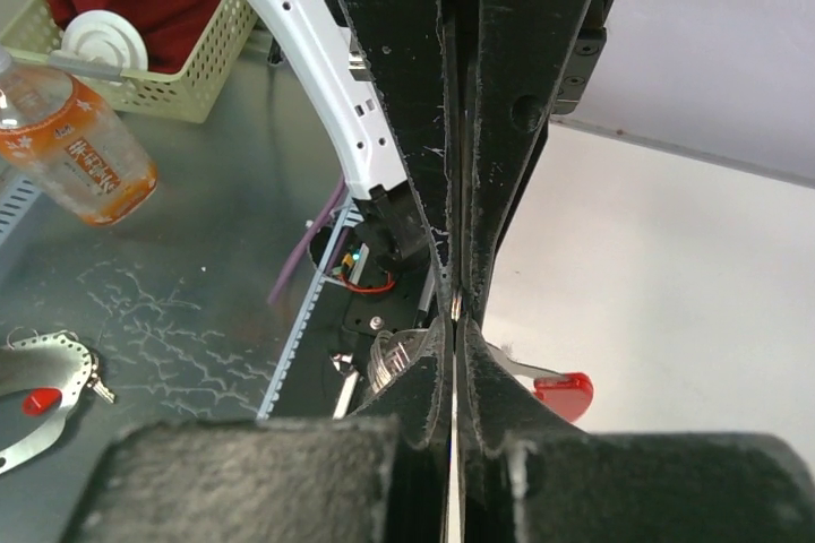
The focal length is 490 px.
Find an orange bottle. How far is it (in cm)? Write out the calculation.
Pixel: (51, 127)
Edges: (18, 166), (86, 86)
Apparent span = sqrt((86 - 18)^2 + (166 - 86)^2) = 105 px
Physical span ≈ 9.2 cm
Depth = focal length * physical span / apparent span = 490 * 9.2 / 105 = 42.9 cm
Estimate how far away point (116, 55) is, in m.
0.573
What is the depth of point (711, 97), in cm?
63.3
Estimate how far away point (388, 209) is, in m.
0.408
